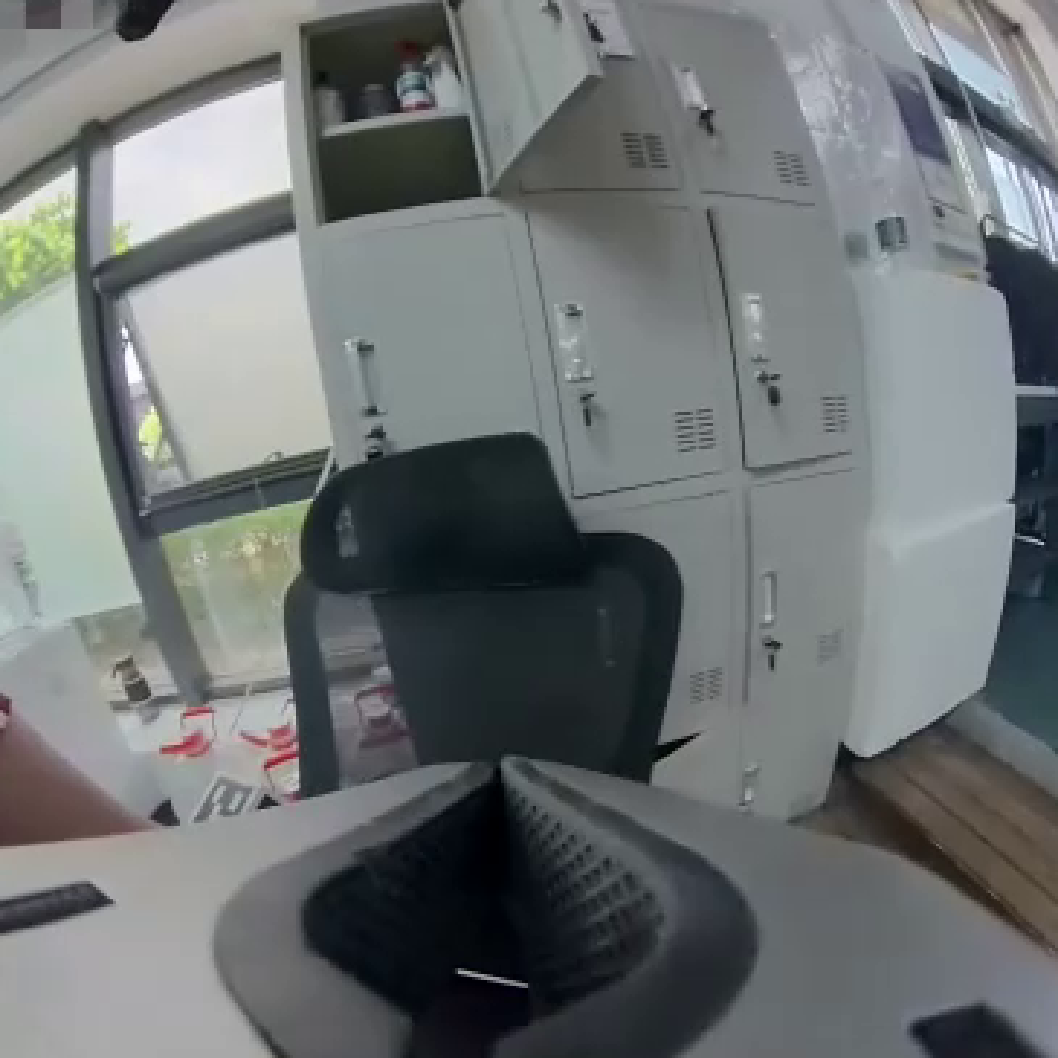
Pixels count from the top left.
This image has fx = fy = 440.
Planning a pinch grasp on the headrest at <459, 517>: how wide is it?
=> 0.17 metres
Depth estimate for the headrest at <459, 517>, please.
=> 0.50 metres
